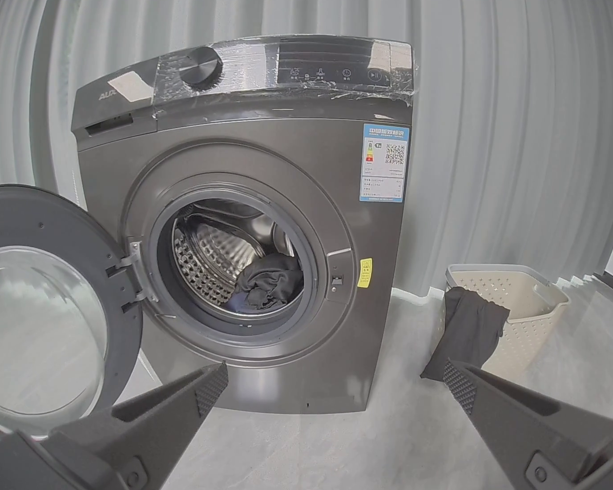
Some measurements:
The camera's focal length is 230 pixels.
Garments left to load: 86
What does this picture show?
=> A dark grey front-loading washing machine stands open with clothing in its drum, beside a light-coloured basket with a dark cloth hanging over its edge, while two gripper fingers reach in from the bottom.
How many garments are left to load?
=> There are 86 garments left to load.
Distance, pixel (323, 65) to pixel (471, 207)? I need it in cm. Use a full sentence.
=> The straight-line distance between pixel (323, 65) and pixel (471, 207) is 94.4 cm.
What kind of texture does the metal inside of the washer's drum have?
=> The shiny metal drum is covered in small dots or holes.
